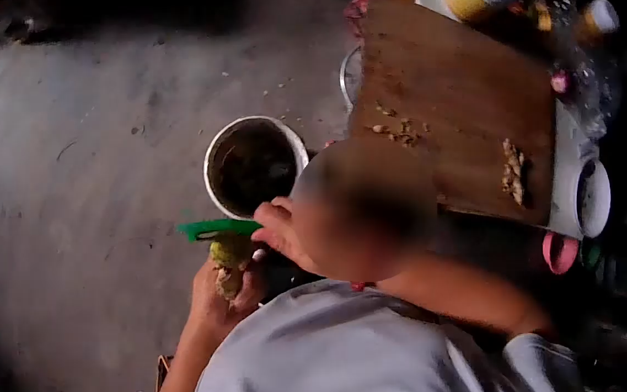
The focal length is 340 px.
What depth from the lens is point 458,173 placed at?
551mm

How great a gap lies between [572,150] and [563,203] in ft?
0.457

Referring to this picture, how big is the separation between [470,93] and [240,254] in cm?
51.2

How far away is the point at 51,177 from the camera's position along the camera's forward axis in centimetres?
114.0

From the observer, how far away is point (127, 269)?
1252mm

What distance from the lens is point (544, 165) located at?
0.635 metres

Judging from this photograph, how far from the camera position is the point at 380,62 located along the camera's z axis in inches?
20.47

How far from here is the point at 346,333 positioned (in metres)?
0.268

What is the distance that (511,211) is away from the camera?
0.583 meters

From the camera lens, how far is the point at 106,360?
1.201m

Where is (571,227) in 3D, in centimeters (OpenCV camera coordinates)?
(64.7, 7.5, 66.7)

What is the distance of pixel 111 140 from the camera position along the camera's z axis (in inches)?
48.33

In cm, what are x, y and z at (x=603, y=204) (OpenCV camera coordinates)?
(76.5, 1.5, 65.0)

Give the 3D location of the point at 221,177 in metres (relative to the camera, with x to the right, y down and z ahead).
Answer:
(-0.341, -0.068, 1.229)
